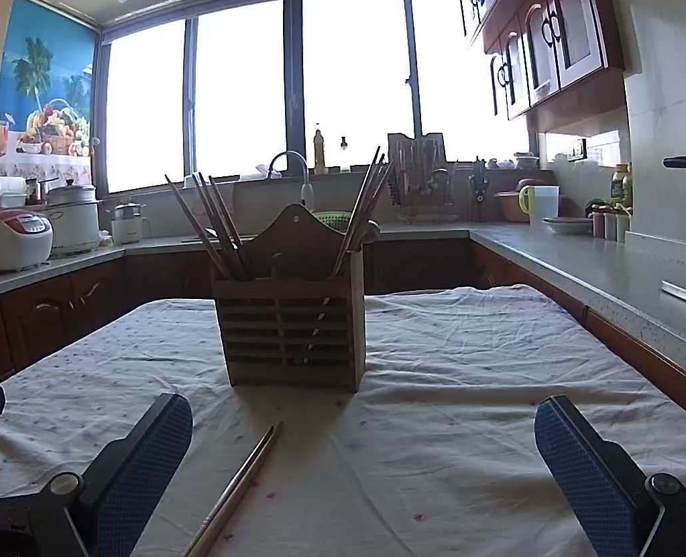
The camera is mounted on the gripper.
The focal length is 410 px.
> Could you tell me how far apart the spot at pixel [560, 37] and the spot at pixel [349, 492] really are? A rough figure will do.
about 132 cm
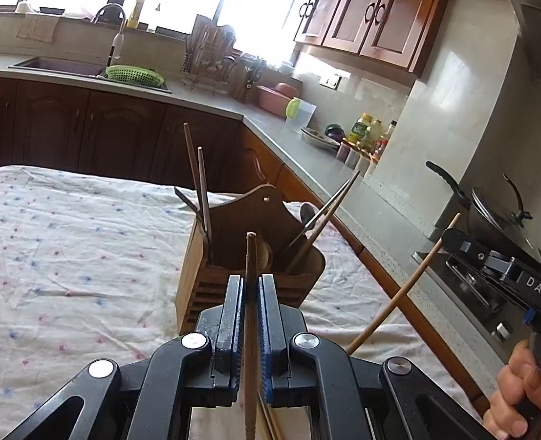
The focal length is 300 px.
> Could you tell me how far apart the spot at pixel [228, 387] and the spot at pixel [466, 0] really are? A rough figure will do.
about 124 cm
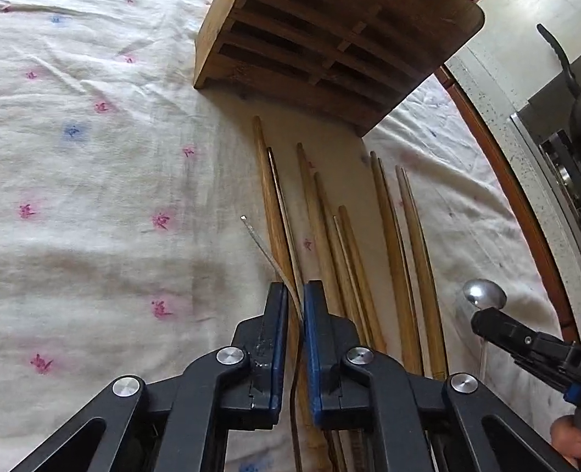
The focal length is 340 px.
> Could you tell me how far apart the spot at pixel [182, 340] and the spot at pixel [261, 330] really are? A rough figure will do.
about 4 cm
